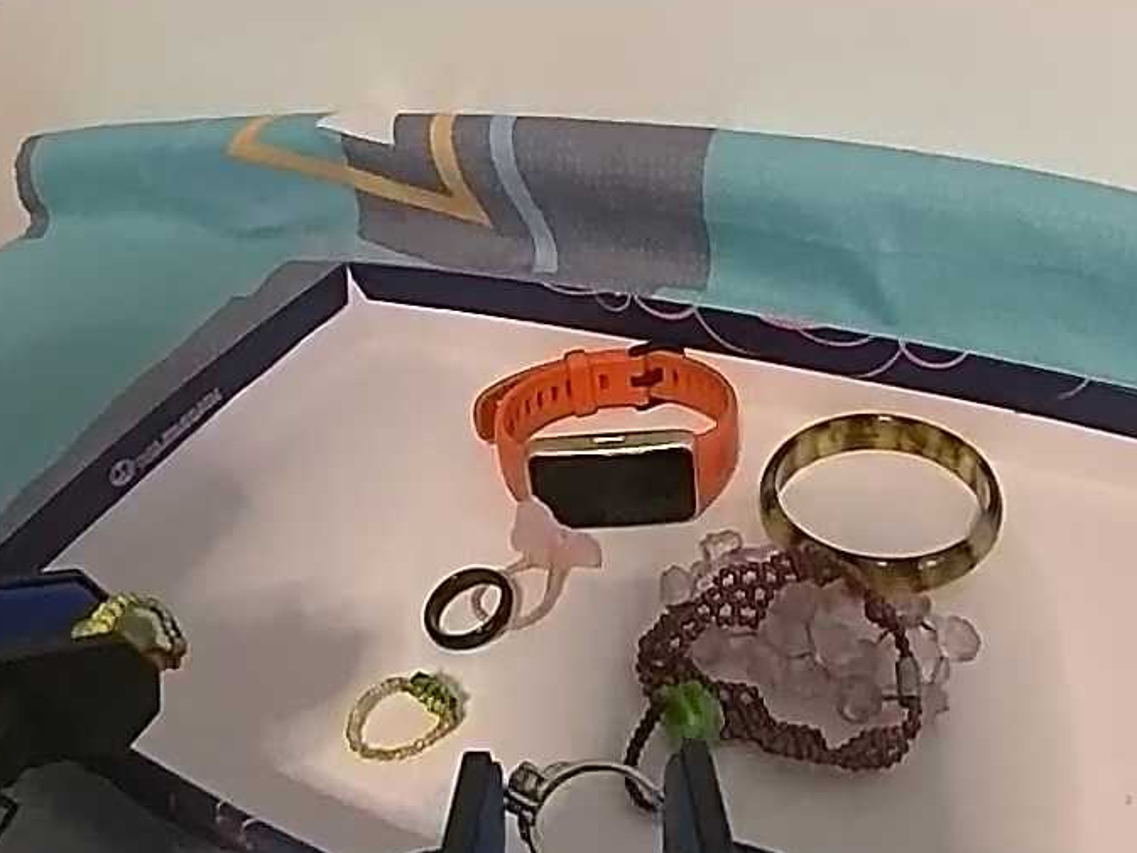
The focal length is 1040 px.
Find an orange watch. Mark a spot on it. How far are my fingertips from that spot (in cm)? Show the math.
Where the fingertips would meet: at (585, 813), depth ≈ 12.9 cm
Orange watch: at (651, 477), depth ≈ 25.4 cm
Forward = object depth - fingertip depth = 25.4 - 12.9 = 12.5 cm
Right of the fingertips ≈ 1.7 cm
Down from the fingertips ≈ -4.9 cm
Straight-line distance = √(forward² + right² + down²) = √(12.5² + 1.7² + (-4.9)²) = 13.5 cm
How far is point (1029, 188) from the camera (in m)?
0.305
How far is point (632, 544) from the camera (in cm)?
25.9
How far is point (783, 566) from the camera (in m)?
0.225
